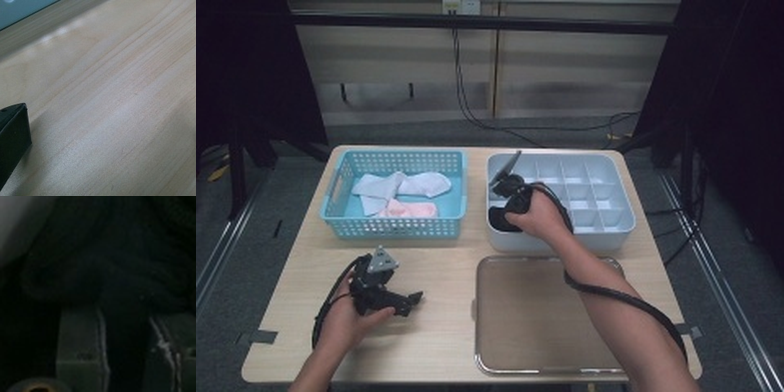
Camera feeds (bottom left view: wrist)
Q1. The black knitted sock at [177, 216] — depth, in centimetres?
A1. Roughly 8.0 cm

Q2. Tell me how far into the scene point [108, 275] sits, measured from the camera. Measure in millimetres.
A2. Roughly 86 mm

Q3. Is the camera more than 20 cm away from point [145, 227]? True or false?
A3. False

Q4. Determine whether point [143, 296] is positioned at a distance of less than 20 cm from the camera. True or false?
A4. True

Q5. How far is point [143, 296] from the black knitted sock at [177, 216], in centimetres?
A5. Roughly 1.8 cm

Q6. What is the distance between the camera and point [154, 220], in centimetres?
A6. Roughly 8.4 cm

